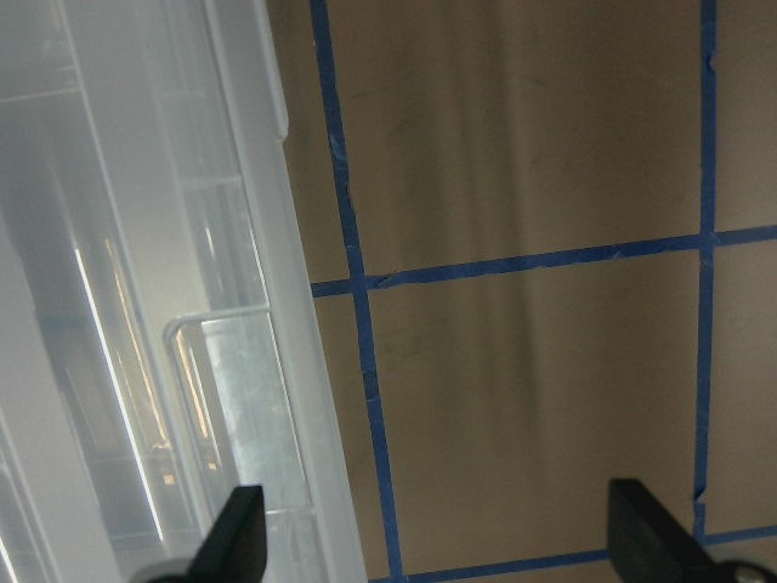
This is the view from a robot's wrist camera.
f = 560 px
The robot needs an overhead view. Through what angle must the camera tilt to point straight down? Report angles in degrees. 15
